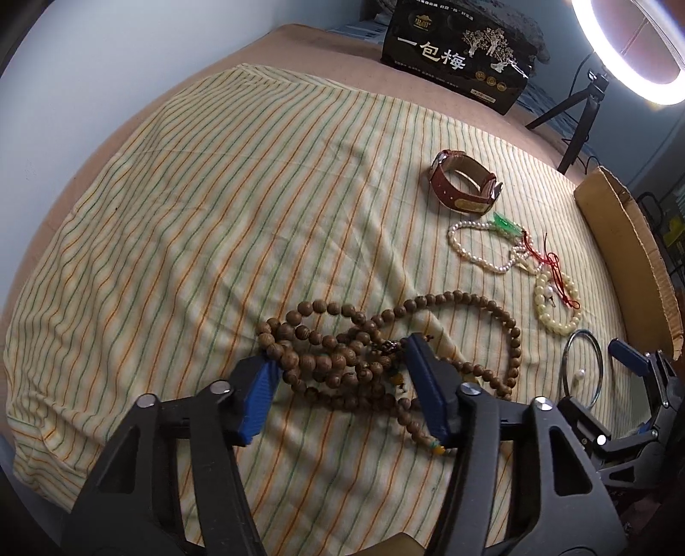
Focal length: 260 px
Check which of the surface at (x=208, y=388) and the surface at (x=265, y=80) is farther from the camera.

The surface at (x=265, y=80).

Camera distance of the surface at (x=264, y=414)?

8.1 cm.

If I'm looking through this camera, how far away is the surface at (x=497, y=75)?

27.9 cm.

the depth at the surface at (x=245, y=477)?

8.4 cm.

